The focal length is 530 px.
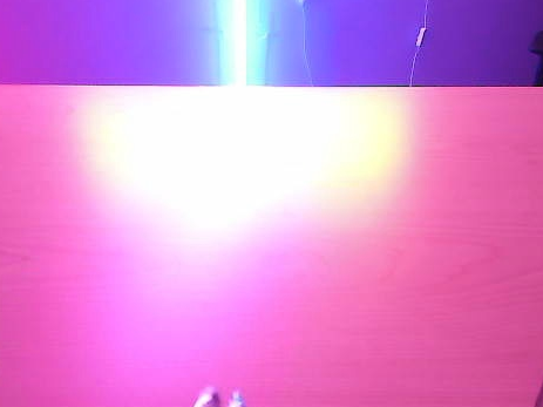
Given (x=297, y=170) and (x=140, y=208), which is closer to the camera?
(x=140, y=208)

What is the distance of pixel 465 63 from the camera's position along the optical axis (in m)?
1.820

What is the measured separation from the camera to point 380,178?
0.489 m

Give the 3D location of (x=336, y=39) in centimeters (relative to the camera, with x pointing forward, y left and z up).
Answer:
(179.0, -21.7, 55.3)

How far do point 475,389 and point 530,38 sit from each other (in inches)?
70.49

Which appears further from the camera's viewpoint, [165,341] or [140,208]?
[140,208]

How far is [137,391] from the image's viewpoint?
0.282 meters

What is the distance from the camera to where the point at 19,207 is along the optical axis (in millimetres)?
442

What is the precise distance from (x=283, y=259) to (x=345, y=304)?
0.061 metres

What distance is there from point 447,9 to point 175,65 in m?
0.915

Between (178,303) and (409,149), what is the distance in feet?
1.012

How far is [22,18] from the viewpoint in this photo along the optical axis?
65.84 inches

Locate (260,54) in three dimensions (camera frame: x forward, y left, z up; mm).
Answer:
(1805, 36, 506)

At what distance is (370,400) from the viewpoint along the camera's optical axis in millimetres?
277

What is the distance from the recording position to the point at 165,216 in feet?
1.413

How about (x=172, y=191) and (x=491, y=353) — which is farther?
(x=172, y=191)

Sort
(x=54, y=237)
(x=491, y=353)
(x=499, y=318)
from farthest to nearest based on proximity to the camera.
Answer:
(x=54, y=237), (x=499, y=318), (x=491, y=353)

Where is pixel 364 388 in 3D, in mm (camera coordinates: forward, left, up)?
(284, -49, -98)

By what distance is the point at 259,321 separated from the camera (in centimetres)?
32.6

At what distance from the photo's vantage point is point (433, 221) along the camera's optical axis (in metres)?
0.426

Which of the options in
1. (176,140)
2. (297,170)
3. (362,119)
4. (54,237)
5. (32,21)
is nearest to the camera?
(54,237)

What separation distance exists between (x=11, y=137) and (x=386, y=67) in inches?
58.69

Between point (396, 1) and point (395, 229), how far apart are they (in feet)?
4.971
